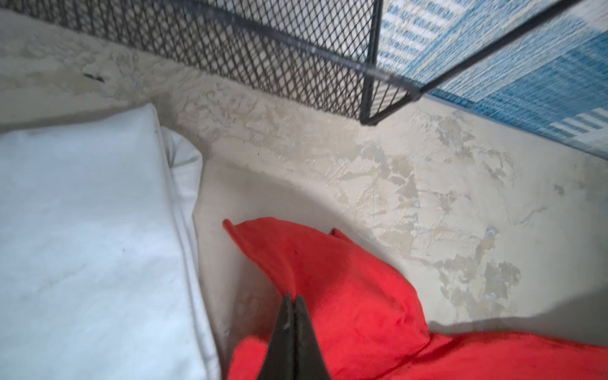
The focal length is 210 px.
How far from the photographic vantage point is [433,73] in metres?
0.263

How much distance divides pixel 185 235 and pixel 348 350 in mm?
164

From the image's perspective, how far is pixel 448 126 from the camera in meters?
0.266

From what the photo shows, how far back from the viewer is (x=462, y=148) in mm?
266

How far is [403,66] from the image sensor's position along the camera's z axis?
257 millimetres

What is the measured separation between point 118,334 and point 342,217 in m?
0.181

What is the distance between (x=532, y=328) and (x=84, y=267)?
44.4 centimetres

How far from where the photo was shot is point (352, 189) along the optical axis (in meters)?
0.215

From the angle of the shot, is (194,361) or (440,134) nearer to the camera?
(194,361)

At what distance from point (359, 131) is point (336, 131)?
28 mm

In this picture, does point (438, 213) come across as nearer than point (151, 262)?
No

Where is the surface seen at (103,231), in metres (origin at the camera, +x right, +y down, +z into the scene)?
(-0.120, 0.028, 0.135)

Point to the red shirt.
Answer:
[345, 289]

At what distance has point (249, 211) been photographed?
7.27 inches

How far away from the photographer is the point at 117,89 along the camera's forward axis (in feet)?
0.564

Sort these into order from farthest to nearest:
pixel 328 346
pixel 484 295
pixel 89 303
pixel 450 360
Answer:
pixel 484 295
pixel 450 360
pixel 328 346
pixel 89 303

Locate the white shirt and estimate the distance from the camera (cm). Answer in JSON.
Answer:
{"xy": [82, 230], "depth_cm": 13.2}

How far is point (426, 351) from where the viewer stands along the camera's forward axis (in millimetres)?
205

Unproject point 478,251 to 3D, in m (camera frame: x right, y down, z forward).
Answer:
(0.218, 0.075, 0.248)
